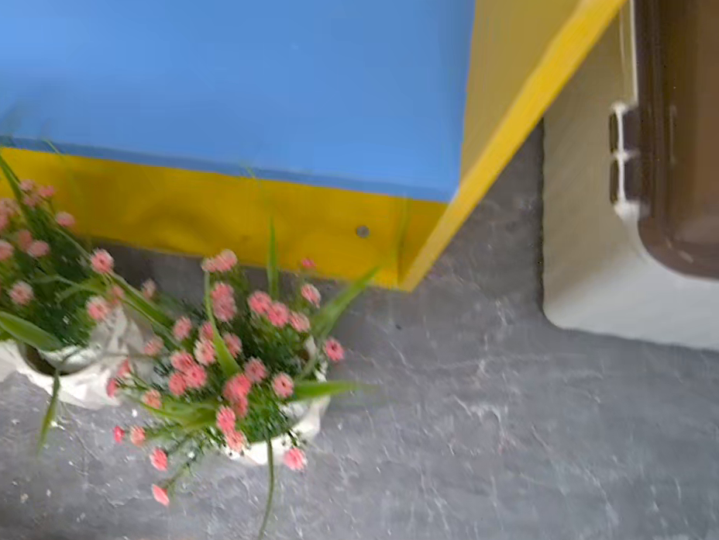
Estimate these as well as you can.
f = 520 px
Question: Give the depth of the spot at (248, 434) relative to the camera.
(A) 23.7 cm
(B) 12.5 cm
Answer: A

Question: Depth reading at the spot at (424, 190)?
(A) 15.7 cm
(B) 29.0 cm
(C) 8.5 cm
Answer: B

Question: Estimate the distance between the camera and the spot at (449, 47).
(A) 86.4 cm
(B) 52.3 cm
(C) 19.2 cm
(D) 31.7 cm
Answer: D

